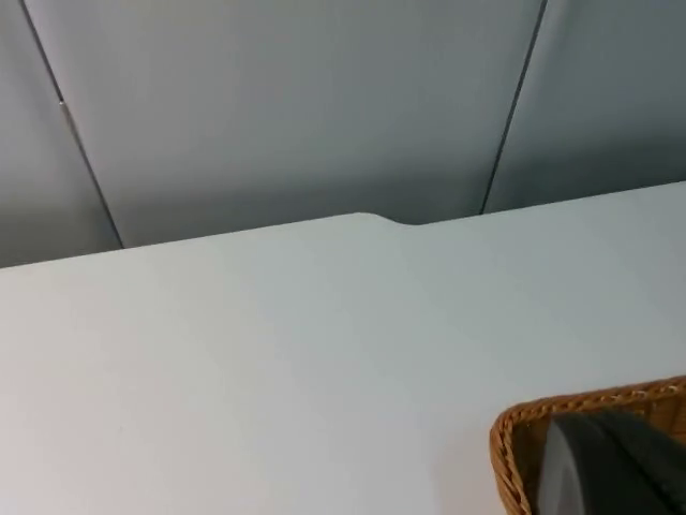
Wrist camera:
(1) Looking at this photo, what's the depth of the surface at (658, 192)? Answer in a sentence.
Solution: I'd say 72.3 centimetres.
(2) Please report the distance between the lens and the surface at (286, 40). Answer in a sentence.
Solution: Its depth is about 58.2 centimetres.
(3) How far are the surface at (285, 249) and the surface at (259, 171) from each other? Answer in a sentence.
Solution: They're about 9.3 centimetres apart.
